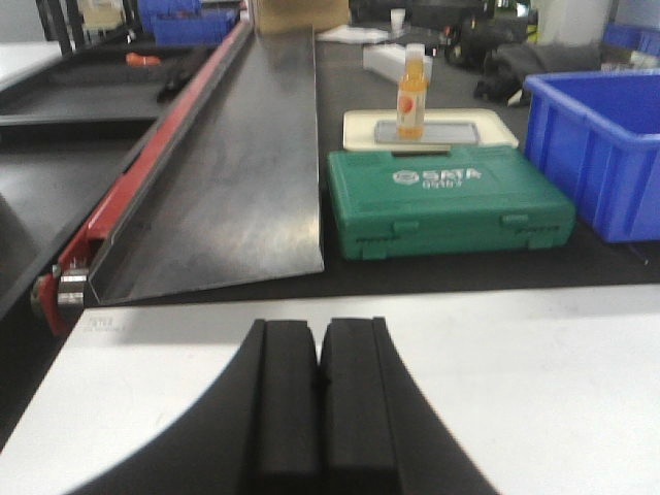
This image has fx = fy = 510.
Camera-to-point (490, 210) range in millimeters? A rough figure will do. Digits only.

720

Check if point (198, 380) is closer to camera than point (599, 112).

Yep.

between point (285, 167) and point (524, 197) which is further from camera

point (285, 167)

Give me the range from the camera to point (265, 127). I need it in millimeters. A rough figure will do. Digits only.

1192

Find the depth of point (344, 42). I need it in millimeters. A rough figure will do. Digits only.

2232

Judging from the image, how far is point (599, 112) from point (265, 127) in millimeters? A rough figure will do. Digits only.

693

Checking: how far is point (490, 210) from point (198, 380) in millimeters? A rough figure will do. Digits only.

449

